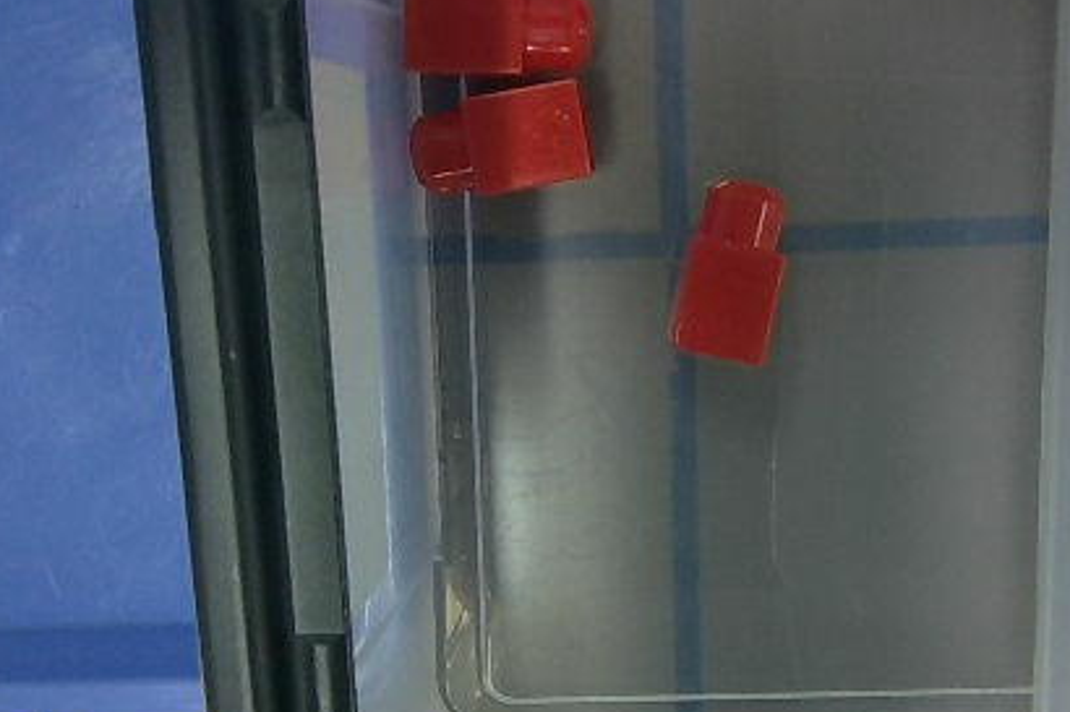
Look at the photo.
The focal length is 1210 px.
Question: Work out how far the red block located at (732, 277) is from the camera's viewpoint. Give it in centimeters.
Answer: About 38.5 cm.

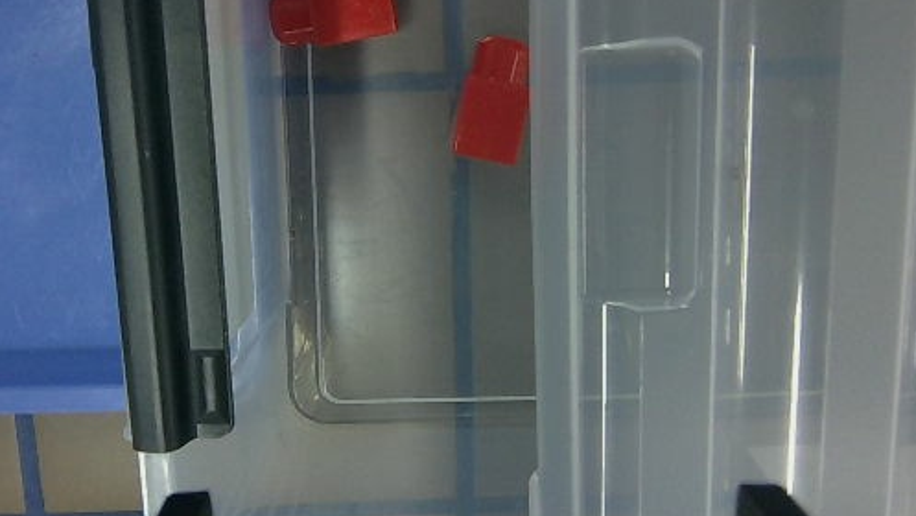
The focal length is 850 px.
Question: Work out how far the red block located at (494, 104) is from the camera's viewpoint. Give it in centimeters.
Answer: About 38.8 cm.

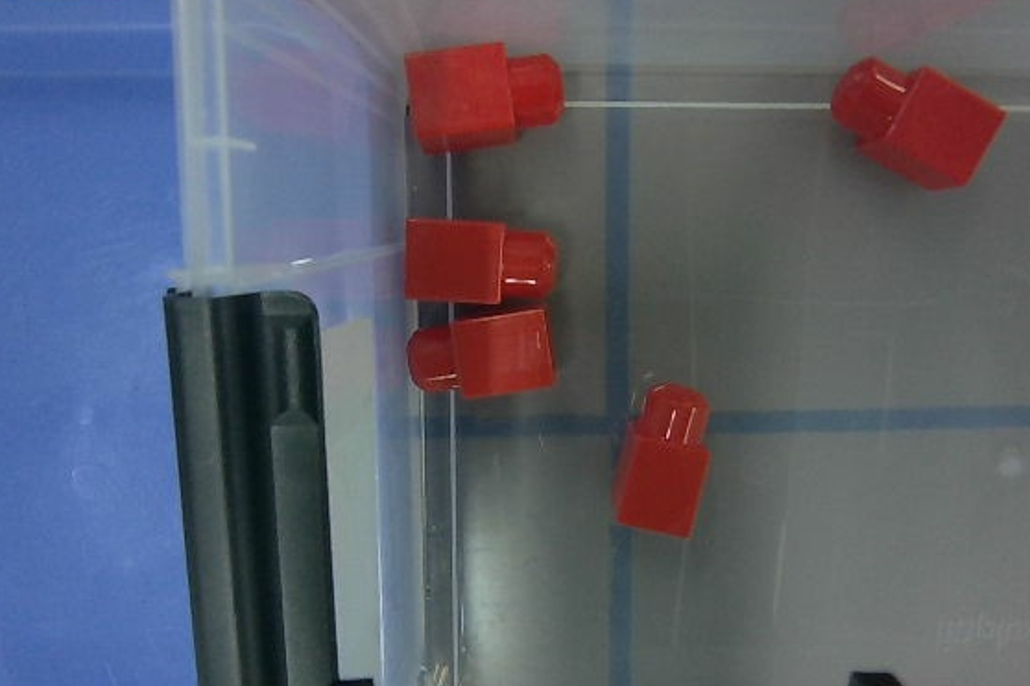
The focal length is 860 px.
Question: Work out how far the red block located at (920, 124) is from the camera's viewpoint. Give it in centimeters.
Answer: About 31.7 cm.

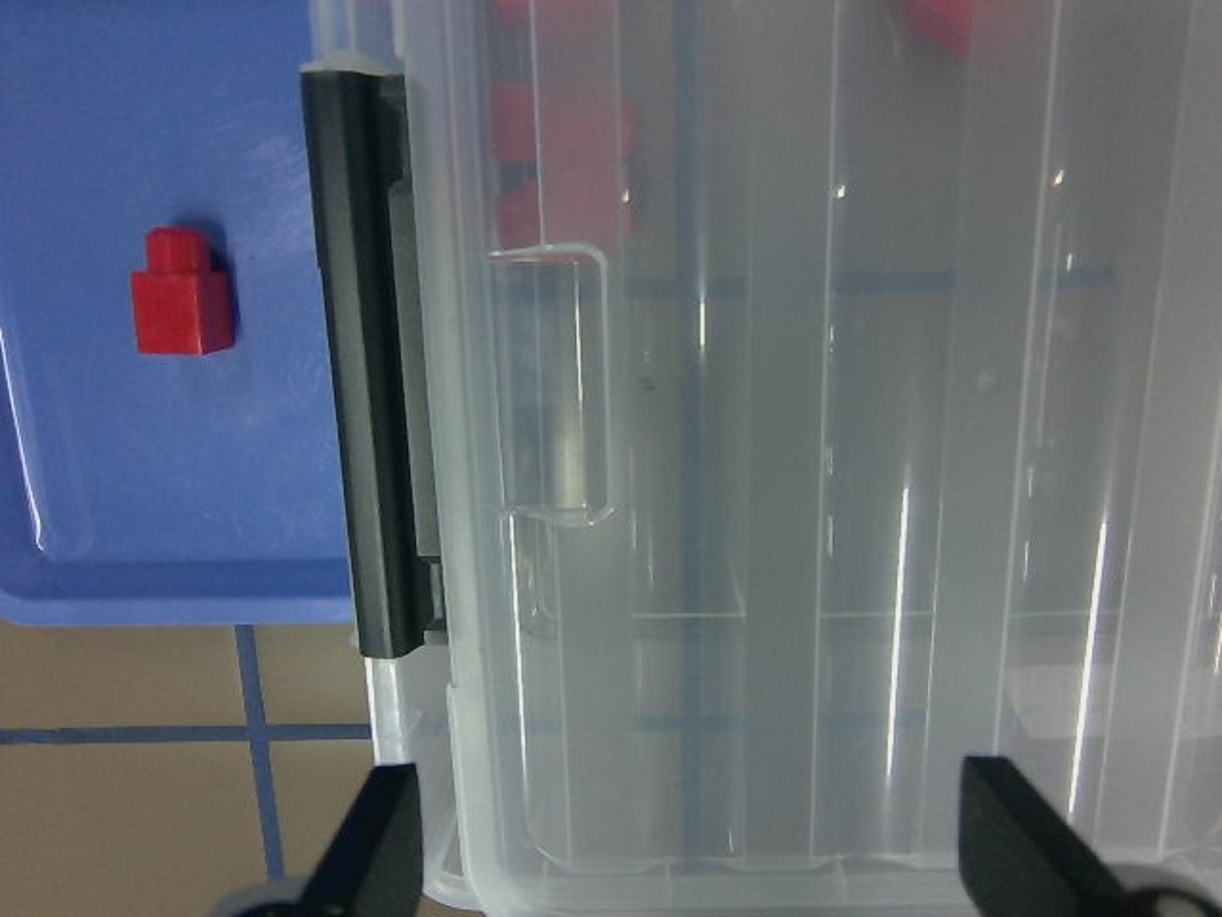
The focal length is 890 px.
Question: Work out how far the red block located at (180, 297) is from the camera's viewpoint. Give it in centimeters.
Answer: About 39.5 cm.

